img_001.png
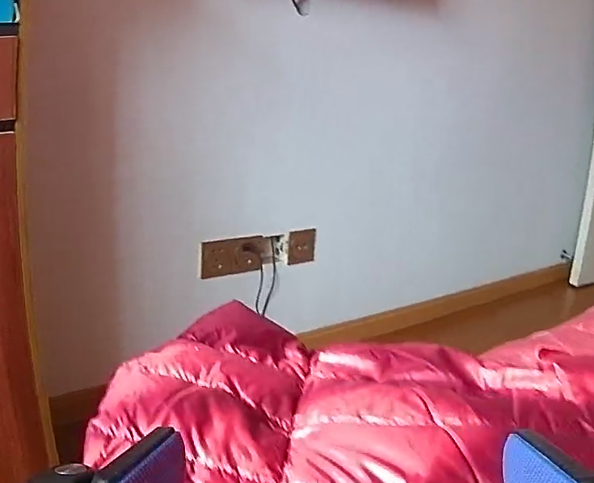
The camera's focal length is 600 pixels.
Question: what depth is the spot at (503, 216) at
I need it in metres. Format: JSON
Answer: {"value_m": 1.93}

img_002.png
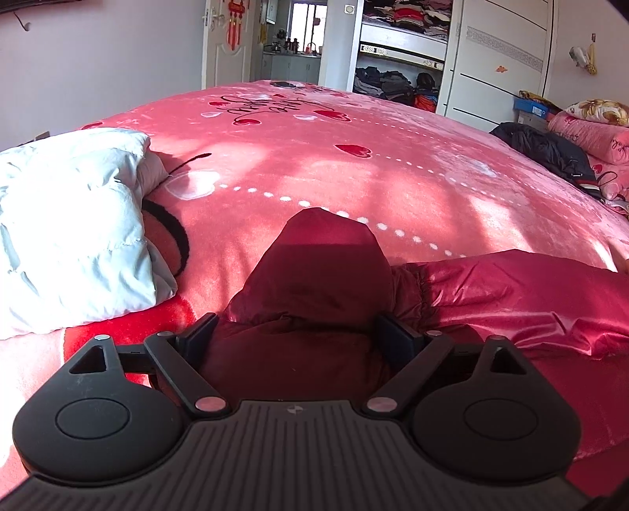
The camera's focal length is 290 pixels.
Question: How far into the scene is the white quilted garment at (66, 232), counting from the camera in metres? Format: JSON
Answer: {"value_m": 0.12}

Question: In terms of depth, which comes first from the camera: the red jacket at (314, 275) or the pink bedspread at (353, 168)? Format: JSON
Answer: {"value": "red jacket"}

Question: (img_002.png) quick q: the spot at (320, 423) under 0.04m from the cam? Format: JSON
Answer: {"value": false}

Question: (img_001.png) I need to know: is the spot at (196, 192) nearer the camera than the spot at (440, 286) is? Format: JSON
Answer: {"value": true}

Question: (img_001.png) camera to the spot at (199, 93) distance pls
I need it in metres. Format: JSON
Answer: {"value_m": 1.18}

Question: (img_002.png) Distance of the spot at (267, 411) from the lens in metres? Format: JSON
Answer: {"value_m": 0.06}

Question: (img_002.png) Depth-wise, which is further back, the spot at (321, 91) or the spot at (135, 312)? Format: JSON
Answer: {"value": "spot at (321, 91)"}

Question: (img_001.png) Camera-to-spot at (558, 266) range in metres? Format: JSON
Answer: {"value_m": 2.25}

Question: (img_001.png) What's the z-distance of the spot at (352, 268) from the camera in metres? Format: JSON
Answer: {"value_m": 1.57}

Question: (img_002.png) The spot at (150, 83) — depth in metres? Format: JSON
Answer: {"value_m": 1.42}

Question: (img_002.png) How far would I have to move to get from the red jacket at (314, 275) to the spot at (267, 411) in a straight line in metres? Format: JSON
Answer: {"value_m": 0.07}

